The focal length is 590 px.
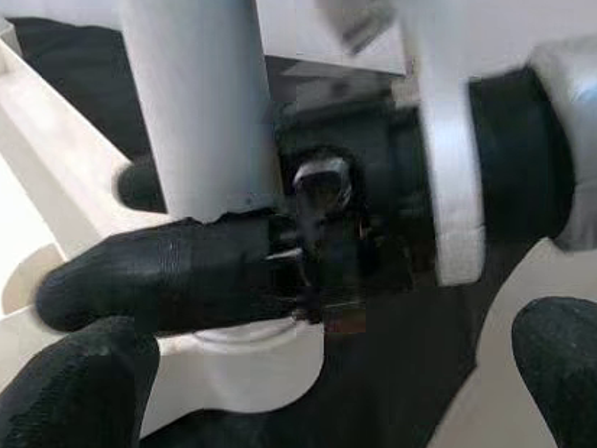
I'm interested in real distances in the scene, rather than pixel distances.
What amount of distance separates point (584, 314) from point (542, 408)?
16 millimetres

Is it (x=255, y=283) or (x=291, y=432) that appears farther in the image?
(x=291, y=432)

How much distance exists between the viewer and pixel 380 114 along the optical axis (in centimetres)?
14.6

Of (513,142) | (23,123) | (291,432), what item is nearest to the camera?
(513,142)

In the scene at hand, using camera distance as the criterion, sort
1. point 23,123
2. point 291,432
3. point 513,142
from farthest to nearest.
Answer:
point 23,123 > point 291,432 > point 513,142

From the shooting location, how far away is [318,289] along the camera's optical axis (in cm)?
14.2

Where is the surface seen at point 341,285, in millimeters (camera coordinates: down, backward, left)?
(15, -141, -10)

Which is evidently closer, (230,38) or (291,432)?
(230,38)

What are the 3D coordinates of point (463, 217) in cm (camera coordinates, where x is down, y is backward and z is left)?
(-0.1, -13.9, -3.9)

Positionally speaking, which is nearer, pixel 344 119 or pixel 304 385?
pixel 344 119

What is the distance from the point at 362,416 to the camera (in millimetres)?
270

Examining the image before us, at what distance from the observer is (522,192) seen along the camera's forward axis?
0.454ft

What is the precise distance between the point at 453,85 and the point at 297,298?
0.063 metres

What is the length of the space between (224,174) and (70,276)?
49 mm

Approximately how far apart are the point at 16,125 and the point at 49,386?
38.7 cm

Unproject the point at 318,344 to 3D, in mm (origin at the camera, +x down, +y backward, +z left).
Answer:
(50, -239, -8)

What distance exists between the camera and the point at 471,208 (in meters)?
0.138

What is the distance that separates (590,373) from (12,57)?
56.3cm

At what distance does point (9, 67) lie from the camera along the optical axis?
20.93 inches

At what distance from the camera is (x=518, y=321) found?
0.101 meters

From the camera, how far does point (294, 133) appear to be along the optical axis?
15.7 centimetres

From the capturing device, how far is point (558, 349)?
86 mm

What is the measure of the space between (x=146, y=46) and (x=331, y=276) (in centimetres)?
7.3
